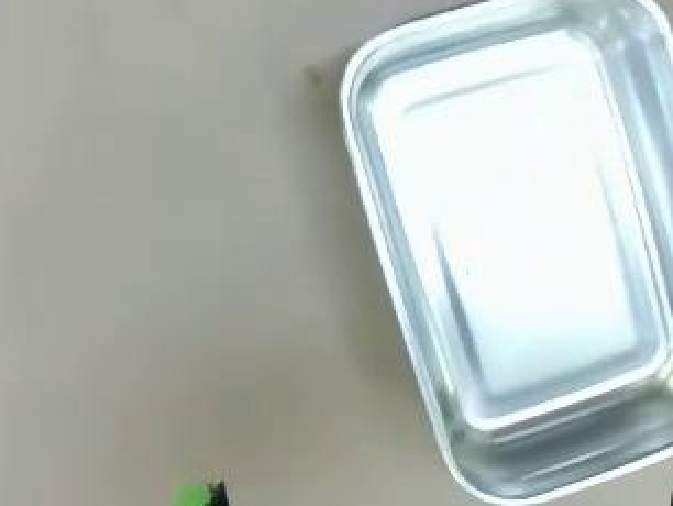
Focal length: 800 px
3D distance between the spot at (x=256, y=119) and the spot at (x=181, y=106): 3.2 cm.
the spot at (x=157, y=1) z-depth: 32.5 cm.
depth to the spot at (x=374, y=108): 32.7 cm.
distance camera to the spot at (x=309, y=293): 33.7 cm.
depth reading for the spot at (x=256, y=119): 33.0 cm.
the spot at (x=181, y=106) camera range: 33.0 cm.
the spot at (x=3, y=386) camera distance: 34.2 cm.
